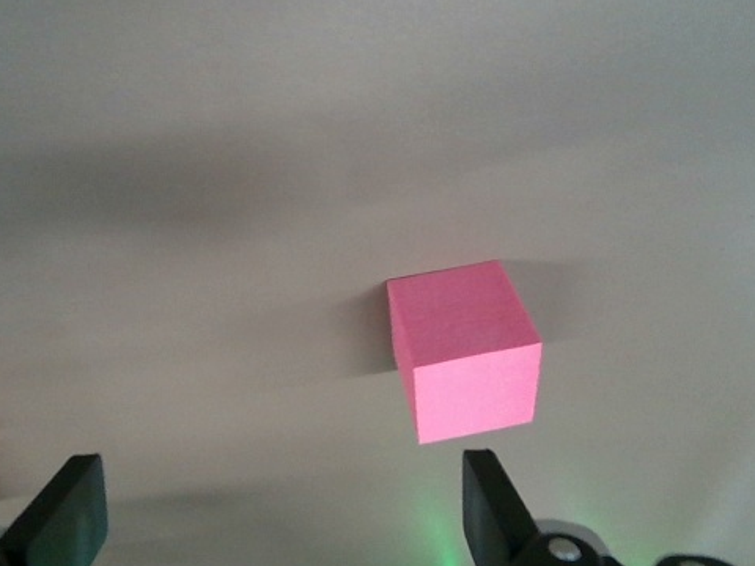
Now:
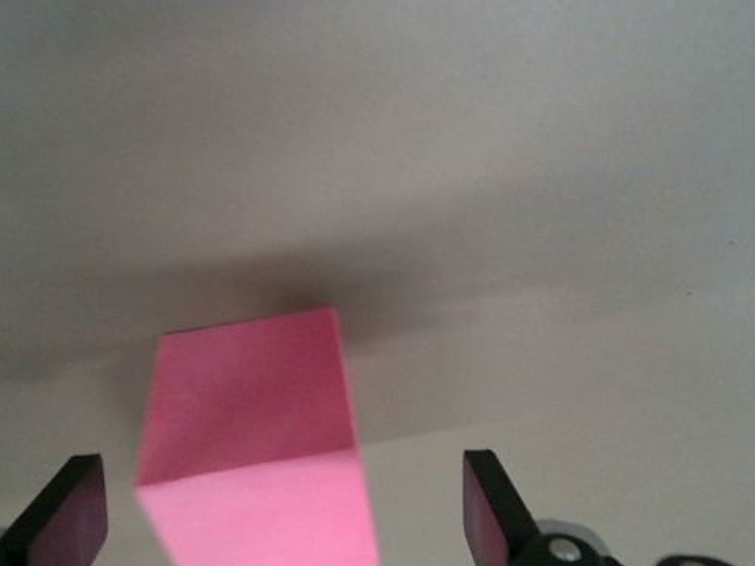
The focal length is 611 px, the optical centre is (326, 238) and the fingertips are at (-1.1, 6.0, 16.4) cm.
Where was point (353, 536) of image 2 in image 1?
[523, 400]
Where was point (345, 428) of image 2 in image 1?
[531, 331]
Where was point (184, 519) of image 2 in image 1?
[432, 389]
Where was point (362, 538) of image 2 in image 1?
[528, 401]
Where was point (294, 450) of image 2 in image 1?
[504, 344]
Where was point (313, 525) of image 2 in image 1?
[503, 392]
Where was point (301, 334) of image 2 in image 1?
[482, 277]
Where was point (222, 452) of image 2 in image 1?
[458, 347]
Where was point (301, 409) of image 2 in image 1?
[499, 321]
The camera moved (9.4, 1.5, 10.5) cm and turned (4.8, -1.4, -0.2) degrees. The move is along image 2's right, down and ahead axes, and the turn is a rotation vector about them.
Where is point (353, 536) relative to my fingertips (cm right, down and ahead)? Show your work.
In image 1: (523, 400)
Lens distortion: small
With the camera's turn undone = (523, 400) rotated by (-4.8, 1.4, 0.2) degrees = (544, 459)
Disparity in x = 544 - 353 = 191 px
Pixels from centre = 544 - 326 = 218 px
Depth = (focal length * move right - pixels from centre * move ahead) / disparity = (611 * 9.4 - 218 * 10.5) / 191 = (5743.4 - 2289) / 191 = 3454.4 / 191 = 18.1 cm
Right of the camera = (x - centre x) * depth / focal length = (353 - 326) * 18.1 / 611 = 0.8 cm
Down from the camera = (y - centre y) * depth / focal length = (536 - 238) * 18.1 / 611 = 8.8 cm
From the fingertips = (right, down, depth) - fingertips = (0.8, 8.8, 18.1) - (-1.1, 6.0, 16.4) = (1.9, 2.8, 1.7) cm
Between the fingers? no
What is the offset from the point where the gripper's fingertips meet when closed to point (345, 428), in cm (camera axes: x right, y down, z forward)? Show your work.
In image 1: (531, 331)
Lens distortion: small
With the camera's turn undone = (531, 331) rotated by (-4.8, 1.4, 0.2) degrees = (551, 386)
Disparity in x = 551 - 345 = 206 px
Pixels from centre = 551 - 326 = 225 px
Depth = (focal length * move right - pixels from centre * move ahead) / disparity = (611 * 9.4 - 225 * 10.5) / 206 = (5743.4 - 2362.5) / 206 = 3380.9 / 206 = 16.4 cm
Right of the camera = (x - centre x) * depth / focal length = (345 - 326) * 16.4 / 611 = 0.5 cm
Down from the camera = (y - centre y) * depth / focal length = (428 - 238) * 16.4 / 611 = 5.1 cm
From the fingertips = (right, down, depth) - fingertips = (0.5, 5.1, 16.4) - (-1.1, 6.0, 16.4) = (1.6, -0.9, 0.0) cm
Between the fingers? yes
